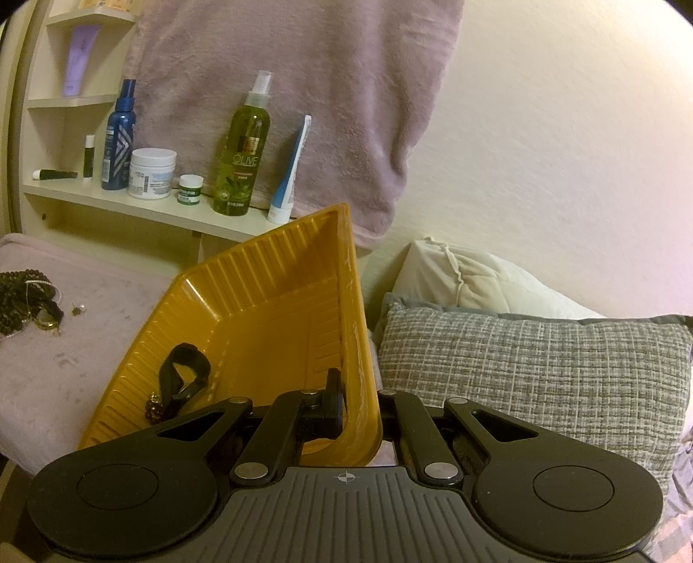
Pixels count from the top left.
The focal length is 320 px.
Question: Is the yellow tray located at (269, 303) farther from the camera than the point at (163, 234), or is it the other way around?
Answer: The more distant is the point at (163, 234).

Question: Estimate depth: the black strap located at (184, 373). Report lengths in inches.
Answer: It's roughly 8.9 inches from the lens.

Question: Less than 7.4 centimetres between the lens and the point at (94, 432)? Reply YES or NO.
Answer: NO

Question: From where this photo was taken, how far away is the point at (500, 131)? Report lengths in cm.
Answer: 39.6 centimetres.

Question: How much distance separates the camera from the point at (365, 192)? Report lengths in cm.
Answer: Estimated at 40.1 centimetres.

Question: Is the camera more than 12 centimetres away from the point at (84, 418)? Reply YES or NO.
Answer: YES

